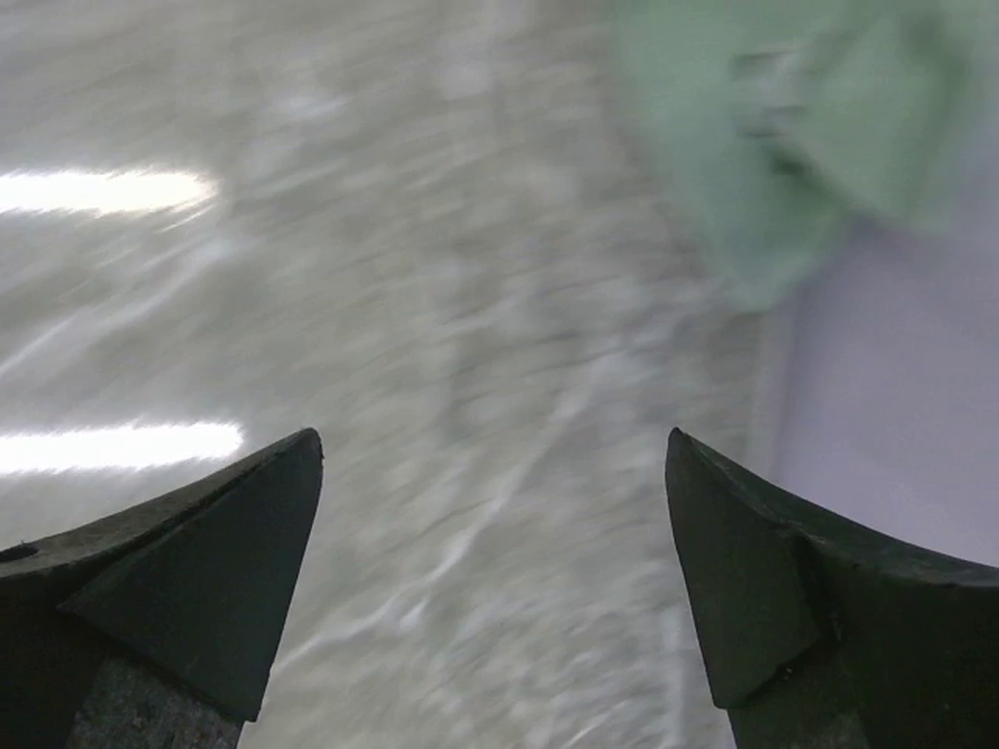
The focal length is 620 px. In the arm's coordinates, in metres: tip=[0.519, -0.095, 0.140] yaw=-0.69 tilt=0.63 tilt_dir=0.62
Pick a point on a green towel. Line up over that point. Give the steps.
Green towel: at (799, 116)
Where the gripper would land: (449, 336)
Gap right in the picture ≈ 0.157 m
Gap up in the picture ≈ 0.094 m
Picture right, in the arm's axes = (cos(yaw), sin(yaw)) = (cos(-0.69), sin(-0.69)) = (0.771, -0.637)
Picture up, in the arm's axes = (-sin(yaw), cos(yaw)) = (0.637, 0.771)
Move = gap right × picture right + gap up × picture up = 0.157 × (0.771, -0.637) + 0.094 × (0.637, 0.771) = (0.181, -0.028) m
New position = tip + move = (0.519, -0.095) + (0.181, -0.028) = (0.700, -0.123) m
Length of the move = √(0.181² + (-0.028)²) = 0.183 m
Lined up before moving (within 0.02 m)? 0.183 ≥ 0.02, so no
